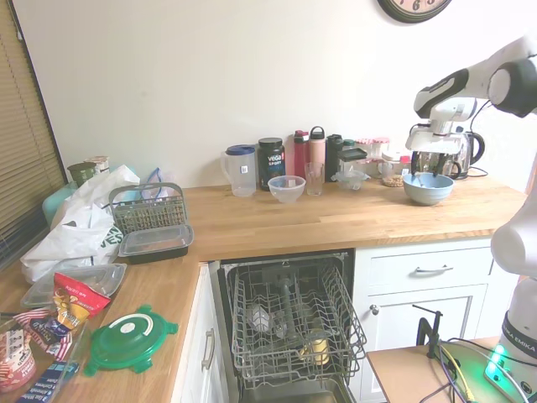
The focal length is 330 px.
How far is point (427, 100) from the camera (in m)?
0.990
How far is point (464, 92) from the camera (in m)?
0.860
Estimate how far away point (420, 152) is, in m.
1.188
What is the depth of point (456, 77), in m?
0.862
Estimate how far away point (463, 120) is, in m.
1.030
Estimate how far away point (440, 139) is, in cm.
116.8
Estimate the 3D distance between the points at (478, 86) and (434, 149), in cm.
37.9
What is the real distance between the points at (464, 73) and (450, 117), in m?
0.205
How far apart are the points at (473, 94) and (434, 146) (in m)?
0.342
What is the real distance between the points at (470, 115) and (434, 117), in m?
0.100
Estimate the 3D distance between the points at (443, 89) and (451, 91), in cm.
3.7
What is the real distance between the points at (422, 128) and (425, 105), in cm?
17.2
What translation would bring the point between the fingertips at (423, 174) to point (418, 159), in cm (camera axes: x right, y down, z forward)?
-3.8, -4.8, -4.2
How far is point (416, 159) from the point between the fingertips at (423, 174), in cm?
8.1
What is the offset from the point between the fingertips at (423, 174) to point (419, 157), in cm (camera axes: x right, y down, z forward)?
-3.7, -5.7, -4.6
